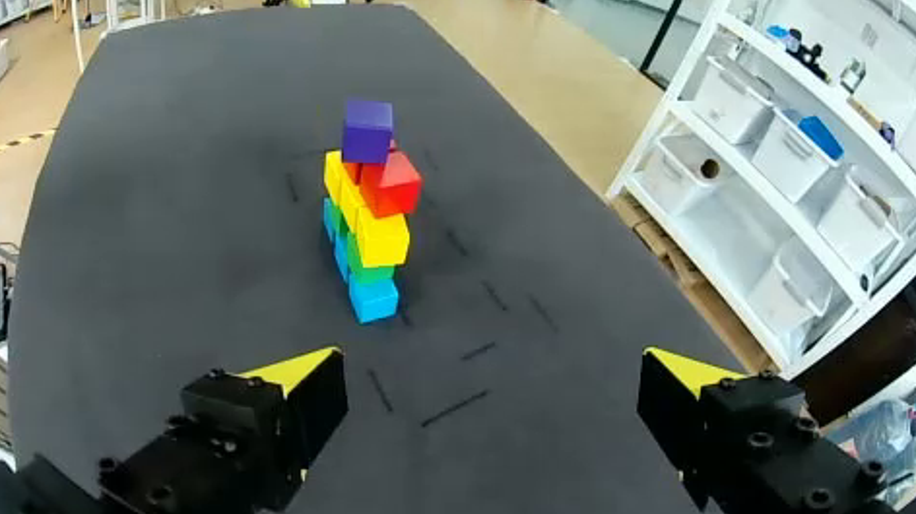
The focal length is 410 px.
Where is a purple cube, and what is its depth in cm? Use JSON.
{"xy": [367, 119], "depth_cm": 23.9}
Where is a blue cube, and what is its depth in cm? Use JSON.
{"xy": [375, 301], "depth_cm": 29.0}
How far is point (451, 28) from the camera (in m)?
2.733
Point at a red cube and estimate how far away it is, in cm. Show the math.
Location: (392, 185)
Edge pixels: (366, 199), (419, 174)
Apparent size = sqrt((419 - 366)^2 + (199 - 174)^2) = 59 px
Real size ≈ 3.8 cm
Depth = focal length * real size / apparent size = 410 * 3.8 / 59 = 26.4 cm
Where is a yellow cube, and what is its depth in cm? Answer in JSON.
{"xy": [381, 235], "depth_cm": 26.3}
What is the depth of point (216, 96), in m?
0.425
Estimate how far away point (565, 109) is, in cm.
232.9
